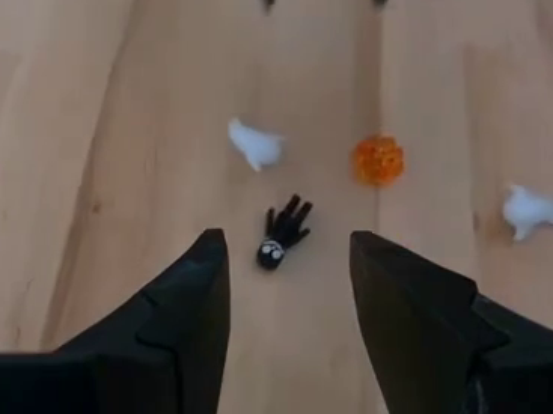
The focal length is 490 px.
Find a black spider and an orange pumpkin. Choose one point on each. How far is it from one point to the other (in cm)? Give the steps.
Black spider: at (287, 234), depth ~ 21.6 cm
Orange pumpkin: at (377, 158), depth ~ 23.4 cm
Offset across the image ~ 5.6 cm
Depth offset = 23.4 - 21.6 = 1.8 cm
Total distance = sqrt(offset across the image**2 + depth offset**2) = sqrt(5.6**2 + 1.8**2) = 5.9 cm
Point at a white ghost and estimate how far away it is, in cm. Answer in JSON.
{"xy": [531, 211], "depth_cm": 22.8}
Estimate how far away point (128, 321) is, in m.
0.066
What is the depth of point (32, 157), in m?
0.230
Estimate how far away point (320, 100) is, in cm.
25.2
